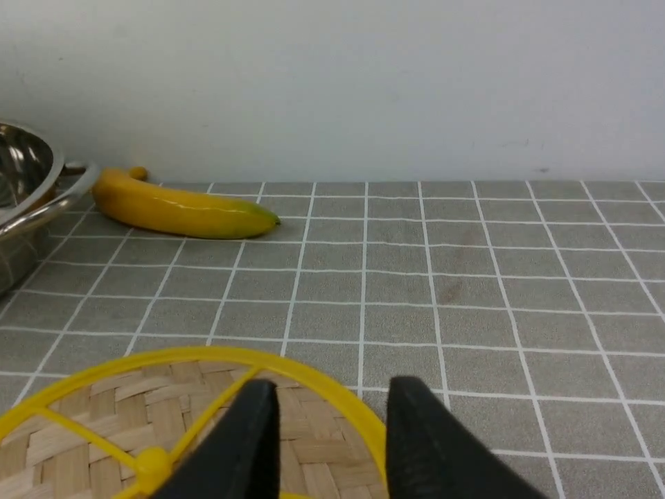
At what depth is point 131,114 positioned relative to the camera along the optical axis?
0.56 m

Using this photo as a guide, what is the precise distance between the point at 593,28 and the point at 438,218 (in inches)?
7.43

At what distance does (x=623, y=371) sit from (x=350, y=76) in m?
0.31

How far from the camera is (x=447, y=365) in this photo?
363 mm

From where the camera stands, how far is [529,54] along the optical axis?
51.5 centimetres

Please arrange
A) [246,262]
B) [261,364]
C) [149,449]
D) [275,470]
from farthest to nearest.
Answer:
[246,262]
[261,364]
[149,449]
[275,470]

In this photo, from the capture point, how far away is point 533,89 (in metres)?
0.53

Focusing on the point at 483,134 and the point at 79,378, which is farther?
the point at 483,134

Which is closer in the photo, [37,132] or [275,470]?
[275,470]

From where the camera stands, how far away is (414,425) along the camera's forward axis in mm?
95

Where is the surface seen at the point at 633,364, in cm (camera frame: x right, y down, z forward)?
(16.9, 6.5, 36.1)

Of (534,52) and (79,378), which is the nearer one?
(79,378)

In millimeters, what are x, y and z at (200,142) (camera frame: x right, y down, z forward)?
(-120, -97, 569)

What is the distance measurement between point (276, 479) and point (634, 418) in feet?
0.91

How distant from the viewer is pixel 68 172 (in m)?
0.47

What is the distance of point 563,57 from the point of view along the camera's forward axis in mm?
515

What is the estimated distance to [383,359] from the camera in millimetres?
370

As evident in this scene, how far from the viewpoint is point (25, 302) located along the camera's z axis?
0.43m

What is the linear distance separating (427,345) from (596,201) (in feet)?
0.78

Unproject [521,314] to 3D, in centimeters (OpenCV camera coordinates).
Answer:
(11.9, 4.1, 40.1)

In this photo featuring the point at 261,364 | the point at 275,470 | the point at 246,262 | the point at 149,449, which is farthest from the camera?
the point at 246,262

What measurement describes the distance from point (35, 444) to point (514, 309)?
0.939 ft

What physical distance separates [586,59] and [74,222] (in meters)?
0.44
